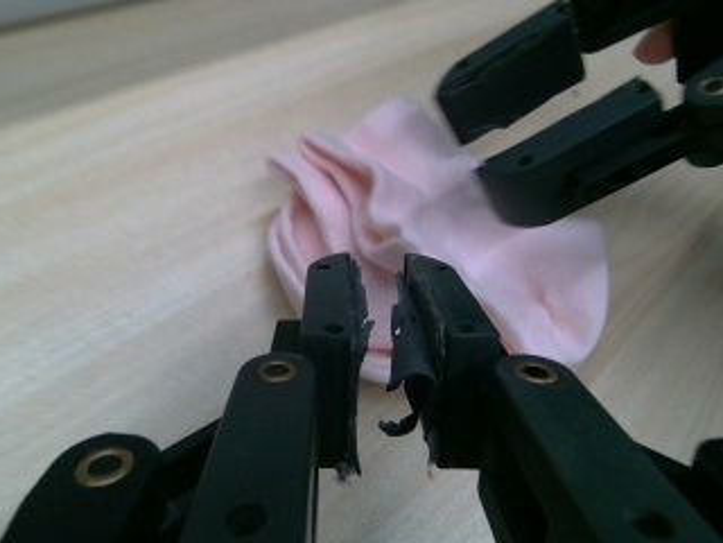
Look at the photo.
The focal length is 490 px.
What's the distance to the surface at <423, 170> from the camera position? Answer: It's 0.162 m away.
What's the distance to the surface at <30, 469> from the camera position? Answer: It's 0.097 m away.
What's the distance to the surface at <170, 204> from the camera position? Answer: It's 0.143 m away.
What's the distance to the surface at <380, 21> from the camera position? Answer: It's 0.233 m away.
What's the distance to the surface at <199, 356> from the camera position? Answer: It's 0.121 m away.
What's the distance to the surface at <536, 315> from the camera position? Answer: It's 0.144 m away.
